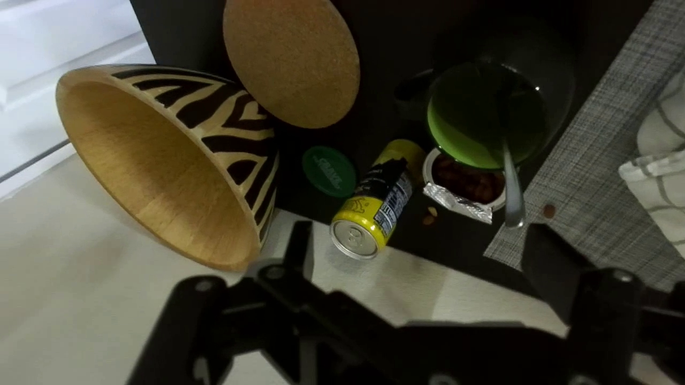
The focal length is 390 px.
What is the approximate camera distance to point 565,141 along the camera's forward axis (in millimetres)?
380

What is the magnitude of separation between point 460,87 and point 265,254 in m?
0.40

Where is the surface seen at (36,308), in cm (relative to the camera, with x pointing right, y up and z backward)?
(-45.8, -17.0, -58.3)

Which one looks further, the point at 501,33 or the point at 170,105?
the point at 170,105

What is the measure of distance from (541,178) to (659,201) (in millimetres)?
108

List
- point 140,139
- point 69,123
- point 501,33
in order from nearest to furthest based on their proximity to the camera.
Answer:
1. point 501,33
2. point 69,123
3. point 140,139

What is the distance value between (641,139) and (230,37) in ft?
1.47

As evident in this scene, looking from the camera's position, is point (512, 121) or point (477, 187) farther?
point (477, 187)

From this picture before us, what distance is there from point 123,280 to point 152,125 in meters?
0.24

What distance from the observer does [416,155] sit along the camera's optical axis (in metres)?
0.45

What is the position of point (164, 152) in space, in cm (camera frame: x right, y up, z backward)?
(-28.3, 6.5, -61.3)

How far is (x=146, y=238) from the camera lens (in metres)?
0.66

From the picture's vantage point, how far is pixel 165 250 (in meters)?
0.64

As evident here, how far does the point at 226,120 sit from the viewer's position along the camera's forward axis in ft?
1.44

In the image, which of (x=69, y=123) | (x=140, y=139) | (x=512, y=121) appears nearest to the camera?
(x=512, y=121)

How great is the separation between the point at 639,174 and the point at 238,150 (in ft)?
1.23

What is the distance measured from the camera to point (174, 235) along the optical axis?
0.61m

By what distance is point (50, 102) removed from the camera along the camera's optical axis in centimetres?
89.9

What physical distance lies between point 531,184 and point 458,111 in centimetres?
16.3

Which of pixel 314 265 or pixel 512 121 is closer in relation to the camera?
pixel 512 121

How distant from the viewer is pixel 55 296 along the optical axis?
1.950ft

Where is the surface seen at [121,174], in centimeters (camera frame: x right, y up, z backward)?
(-33.5, 3.0, -58.7)

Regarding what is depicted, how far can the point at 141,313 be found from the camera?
0.56m
